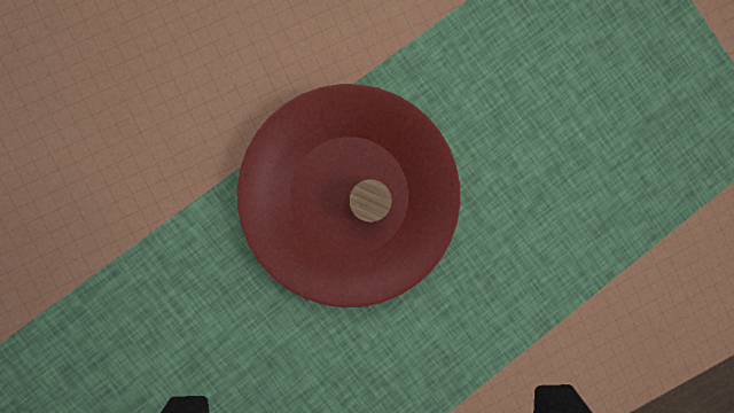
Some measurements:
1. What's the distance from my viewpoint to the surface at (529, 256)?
32.9 centimeters
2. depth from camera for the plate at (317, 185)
31.1 centimeters
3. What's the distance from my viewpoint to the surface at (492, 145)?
32.6 centimeters
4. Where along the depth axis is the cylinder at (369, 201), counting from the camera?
28.9 centimeters
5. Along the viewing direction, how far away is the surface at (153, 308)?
30.6 centimeters
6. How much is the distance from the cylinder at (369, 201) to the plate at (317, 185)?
4.3 centimeters
